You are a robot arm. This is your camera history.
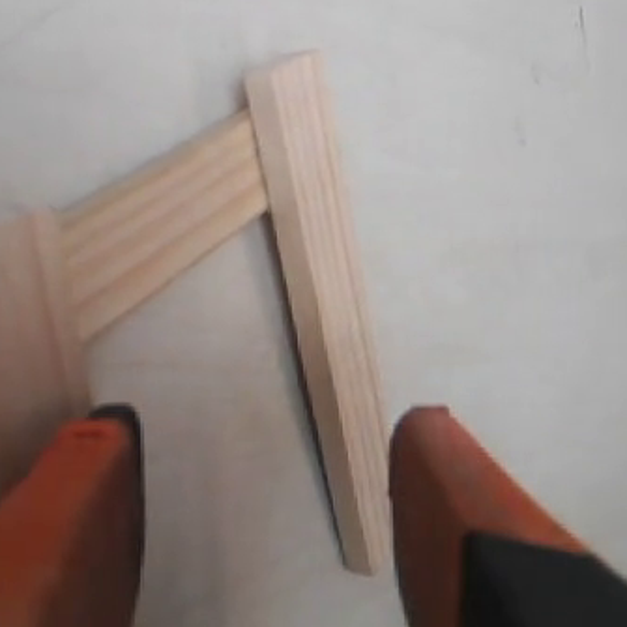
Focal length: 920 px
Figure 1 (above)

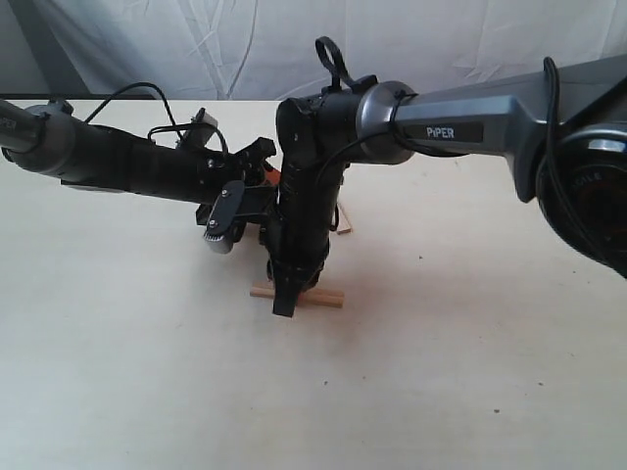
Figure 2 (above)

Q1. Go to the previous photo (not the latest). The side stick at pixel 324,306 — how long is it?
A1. 4.3 inches.

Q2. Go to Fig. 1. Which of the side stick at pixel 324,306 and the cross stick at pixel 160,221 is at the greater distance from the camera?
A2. The side stick.

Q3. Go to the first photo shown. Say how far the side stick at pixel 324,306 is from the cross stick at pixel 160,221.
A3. 1.8 inches.

